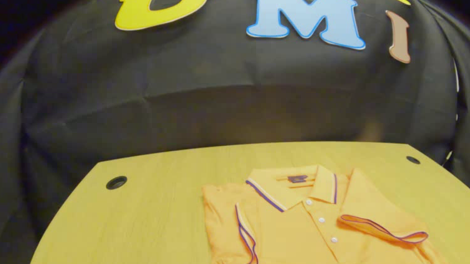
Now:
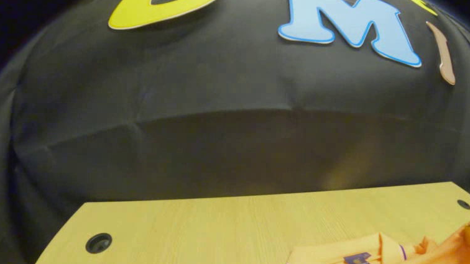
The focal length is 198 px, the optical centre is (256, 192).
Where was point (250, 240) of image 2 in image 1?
[225, 168]
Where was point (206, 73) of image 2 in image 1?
[195, 63]
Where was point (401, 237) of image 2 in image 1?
[337, 170]
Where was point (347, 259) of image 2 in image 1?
[290, 178]
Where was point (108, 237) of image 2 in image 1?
[124, 179]
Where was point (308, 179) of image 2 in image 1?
[269, 134]
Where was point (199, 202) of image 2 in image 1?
[191, 151]
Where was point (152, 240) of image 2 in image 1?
[159, 173]
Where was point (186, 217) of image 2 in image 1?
[182, 159]
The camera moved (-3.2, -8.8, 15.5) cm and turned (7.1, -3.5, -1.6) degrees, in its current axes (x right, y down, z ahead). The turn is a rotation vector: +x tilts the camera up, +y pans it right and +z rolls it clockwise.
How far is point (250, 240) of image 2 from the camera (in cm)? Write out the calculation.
Match in image 1: (225, 168)
Lens distortion: too large to triangulate
Depth by eye ≈ 28.2 cm
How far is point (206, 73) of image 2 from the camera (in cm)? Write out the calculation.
Match in image 1: (195, 63)
Lens distortion: too large to triangulate
Depth by eye ≈ 29.9 cm
